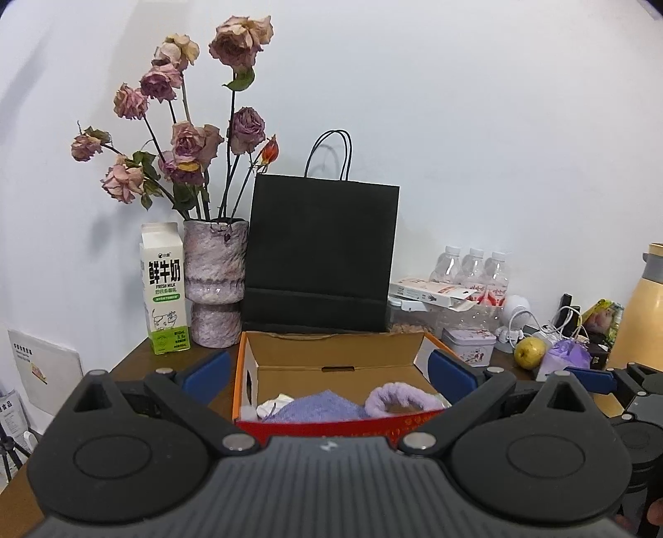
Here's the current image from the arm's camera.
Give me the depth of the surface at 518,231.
25.4 in.
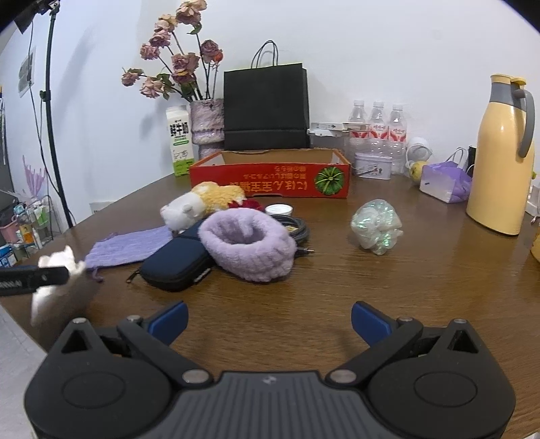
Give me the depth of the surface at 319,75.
25.6 in.
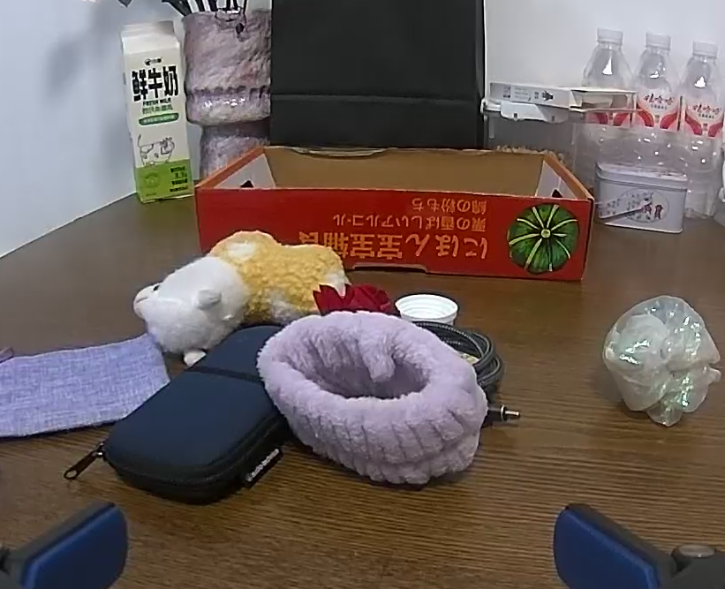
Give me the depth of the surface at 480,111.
28.5 in.
